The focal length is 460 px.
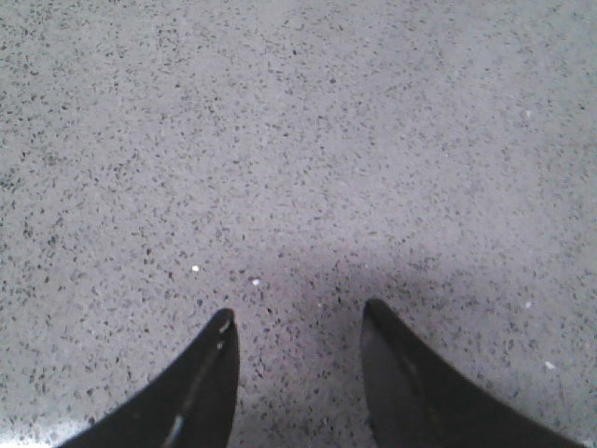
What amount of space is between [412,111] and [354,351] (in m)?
0.132

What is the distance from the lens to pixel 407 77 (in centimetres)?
25.9

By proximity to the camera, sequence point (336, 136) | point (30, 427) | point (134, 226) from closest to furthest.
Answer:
point (30, 427) → point (134, 226) → point (336, 136)

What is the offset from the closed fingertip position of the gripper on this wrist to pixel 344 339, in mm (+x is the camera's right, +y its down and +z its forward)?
(19, 24, 88)

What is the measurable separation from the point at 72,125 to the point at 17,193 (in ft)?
0.133

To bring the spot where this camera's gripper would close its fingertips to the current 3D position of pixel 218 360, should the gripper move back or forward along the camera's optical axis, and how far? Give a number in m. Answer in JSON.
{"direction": "back", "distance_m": 0.027}

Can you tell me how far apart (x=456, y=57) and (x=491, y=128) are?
0.157 feet

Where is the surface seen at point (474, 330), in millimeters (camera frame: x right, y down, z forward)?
(83, 54, 214)

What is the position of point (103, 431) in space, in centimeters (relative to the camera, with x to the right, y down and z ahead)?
(-2.7, 3.1, 6.6)

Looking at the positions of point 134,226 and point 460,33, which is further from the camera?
point 460,33

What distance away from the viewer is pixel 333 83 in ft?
0.823

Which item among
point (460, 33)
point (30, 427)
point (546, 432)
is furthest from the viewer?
point (460, 33)

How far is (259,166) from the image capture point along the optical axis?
0.748ft

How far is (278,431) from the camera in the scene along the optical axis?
0.189 meters

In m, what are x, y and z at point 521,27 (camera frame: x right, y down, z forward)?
(0.138, -0.113, 0.283)

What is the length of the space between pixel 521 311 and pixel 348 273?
0.085 m

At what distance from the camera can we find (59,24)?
24.1 centimetres

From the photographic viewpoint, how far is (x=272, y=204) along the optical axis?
0.222m

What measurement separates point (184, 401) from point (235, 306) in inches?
5.15

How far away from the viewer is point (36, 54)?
0.765 ft

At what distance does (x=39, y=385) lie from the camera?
183 millimetres

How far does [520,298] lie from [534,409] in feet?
0.162

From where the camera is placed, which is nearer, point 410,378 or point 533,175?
point 410,378

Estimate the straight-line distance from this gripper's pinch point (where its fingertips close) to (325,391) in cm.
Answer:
9.2

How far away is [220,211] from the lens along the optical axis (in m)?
0.217

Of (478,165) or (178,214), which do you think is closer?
(178,214)

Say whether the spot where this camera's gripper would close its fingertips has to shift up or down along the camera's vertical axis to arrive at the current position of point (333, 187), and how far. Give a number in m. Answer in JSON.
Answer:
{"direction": "up", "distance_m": 0.045}
